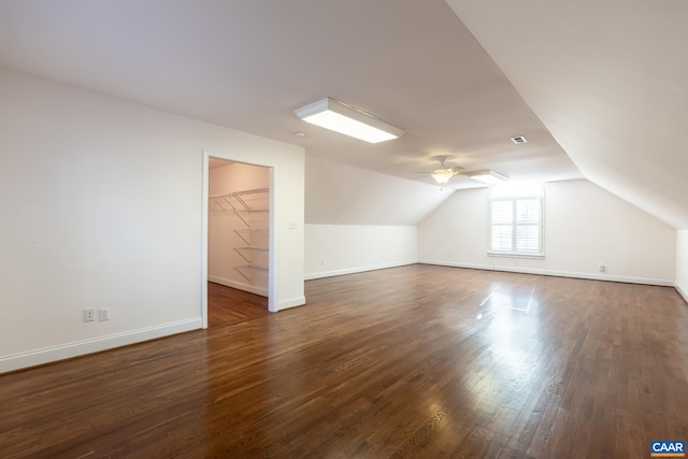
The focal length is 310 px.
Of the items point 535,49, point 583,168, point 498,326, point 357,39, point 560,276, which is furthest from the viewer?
point 560,276

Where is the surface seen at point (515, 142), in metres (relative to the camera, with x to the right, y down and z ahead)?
(2.41, -1.22, 4.34)

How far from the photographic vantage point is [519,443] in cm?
183

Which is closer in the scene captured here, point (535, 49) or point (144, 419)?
point (535, 49)

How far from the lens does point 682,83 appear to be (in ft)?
4.06

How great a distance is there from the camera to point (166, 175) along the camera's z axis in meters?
3.53

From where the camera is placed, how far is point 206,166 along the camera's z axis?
3.88 metres

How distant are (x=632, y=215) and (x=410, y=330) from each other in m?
6.68

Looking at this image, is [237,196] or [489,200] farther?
[489,200]

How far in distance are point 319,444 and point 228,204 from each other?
563 centimetres

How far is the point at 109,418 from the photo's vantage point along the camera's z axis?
2045mm

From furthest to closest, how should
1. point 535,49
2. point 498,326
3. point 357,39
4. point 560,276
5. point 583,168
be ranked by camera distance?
1. point 560,276
2. point 583,168
3. point 498,326
4. point 357,39
5. point 535,49

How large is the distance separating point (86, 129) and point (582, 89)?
4.15 meters

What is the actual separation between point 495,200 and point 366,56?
7862mm

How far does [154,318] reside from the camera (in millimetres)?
3465

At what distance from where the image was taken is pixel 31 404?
86.4 inches

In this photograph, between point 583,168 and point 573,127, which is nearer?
point 573,127

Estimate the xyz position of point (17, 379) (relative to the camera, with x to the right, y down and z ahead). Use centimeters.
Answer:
(-267, 123, 253)

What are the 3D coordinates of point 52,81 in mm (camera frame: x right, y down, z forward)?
(-2639, -1341, 2795)

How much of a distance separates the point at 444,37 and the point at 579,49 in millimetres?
801

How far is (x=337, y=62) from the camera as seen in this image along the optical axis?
2346 millimetres

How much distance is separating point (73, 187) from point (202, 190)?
1.21 m

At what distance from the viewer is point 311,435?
188 centimetres
